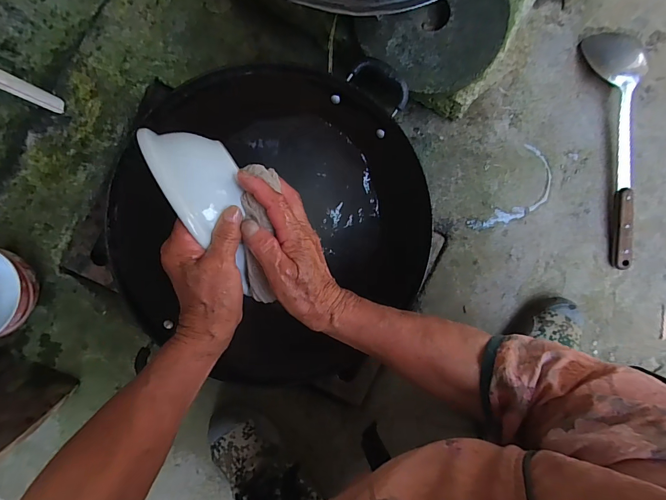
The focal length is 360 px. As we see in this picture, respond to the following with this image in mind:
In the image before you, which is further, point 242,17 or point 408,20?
point 242,17

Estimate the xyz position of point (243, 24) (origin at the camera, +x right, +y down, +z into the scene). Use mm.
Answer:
(-132, -335, 540)

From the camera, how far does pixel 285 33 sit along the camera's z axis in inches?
21.26

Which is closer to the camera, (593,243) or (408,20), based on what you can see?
(408,20)

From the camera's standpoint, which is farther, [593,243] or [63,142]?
[593,243]

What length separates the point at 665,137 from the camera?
58.5cm

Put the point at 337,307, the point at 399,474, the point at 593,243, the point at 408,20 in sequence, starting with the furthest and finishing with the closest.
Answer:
the point at 593,243, the point at 408,20, the point at 337,307, the point at 399,474

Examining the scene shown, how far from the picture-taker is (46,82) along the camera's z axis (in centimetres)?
50.0

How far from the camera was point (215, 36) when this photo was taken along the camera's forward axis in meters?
0.54

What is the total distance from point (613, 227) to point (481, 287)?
0.23 metres

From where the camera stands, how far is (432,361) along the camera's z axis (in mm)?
310

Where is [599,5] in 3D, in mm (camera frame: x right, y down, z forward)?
(417, -382, 569)

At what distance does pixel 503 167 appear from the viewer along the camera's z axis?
1.868 feet

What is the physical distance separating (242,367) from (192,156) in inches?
13.17

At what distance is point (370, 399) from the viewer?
1.896 ft

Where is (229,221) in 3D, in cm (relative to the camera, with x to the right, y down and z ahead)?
(-8.9, -2.4, 31.2)

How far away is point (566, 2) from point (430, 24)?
0.26 meters

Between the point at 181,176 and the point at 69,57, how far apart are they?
1.227 feet

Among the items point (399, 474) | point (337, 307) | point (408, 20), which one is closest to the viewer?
point (399, 474)

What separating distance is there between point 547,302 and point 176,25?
0.69 metres

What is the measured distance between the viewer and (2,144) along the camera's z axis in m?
0.49

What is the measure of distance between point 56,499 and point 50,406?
0.34 metres

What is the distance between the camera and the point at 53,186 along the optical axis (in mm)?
531
